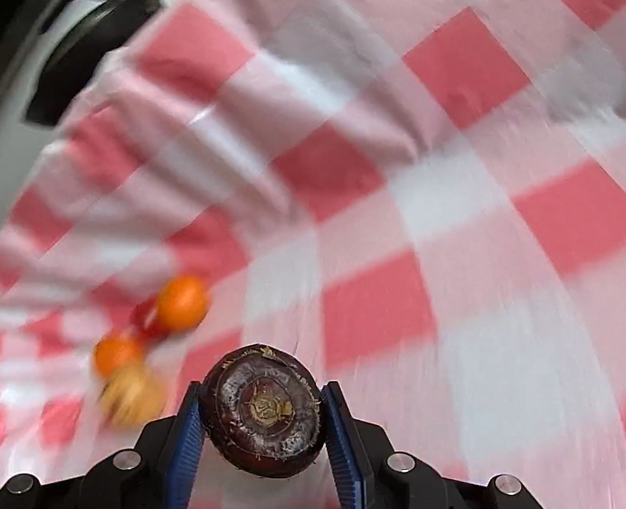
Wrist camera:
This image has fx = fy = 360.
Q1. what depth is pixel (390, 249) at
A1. 19.0 centimetres.

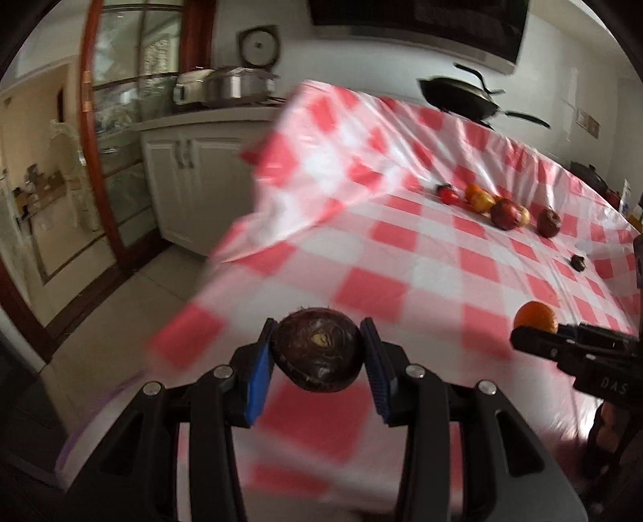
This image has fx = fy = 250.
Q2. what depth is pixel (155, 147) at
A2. 88.9 centimetres.

